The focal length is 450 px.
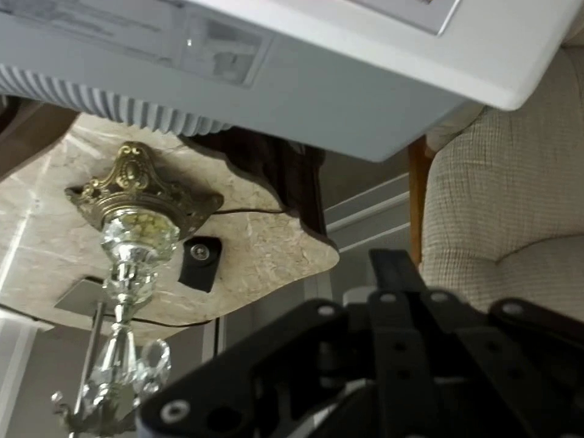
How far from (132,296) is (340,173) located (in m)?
1.083

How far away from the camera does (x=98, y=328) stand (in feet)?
3.111

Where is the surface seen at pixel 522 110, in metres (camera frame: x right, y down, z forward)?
(0.355, -0.167, 0.674)

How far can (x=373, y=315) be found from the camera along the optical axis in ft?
0.390

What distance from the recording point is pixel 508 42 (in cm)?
24.8

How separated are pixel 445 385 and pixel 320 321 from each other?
0.111 ft

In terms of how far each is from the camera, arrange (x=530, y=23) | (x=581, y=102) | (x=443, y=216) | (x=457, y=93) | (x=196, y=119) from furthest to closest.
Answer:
(x=581, y=102) → (x=443, y=216) → (x=196, y=119) → (x=457, y=93) → (x=530, y=23)

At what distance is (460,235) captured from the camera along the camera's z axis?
606 millimetres

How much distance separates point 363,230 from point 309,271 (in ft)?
2.305

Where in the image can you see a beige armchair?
(533,176)

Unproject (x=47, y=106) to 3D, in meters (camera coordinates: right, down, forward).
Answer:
(-0.366, -0.169, 0.688)

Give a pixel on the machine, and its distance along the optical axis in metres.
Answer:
[344,86], 0.293 metres

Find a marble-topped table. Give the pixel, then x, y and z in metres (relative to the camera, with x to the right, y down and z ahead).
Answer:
(266,256), at (-0.051, 0.075, 0.897)

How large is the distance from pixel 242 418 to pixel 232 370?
0.013 metres

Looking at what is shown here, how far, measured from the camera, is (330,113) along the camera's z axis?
324mm

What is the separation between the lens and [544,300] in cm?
55.4

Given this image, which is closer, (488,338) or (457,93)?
(488,338)

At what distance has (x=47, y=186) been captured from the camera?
0.706m

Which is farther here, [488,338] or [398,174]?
[398,174]

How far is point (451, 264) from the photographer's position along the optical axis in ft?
1.945
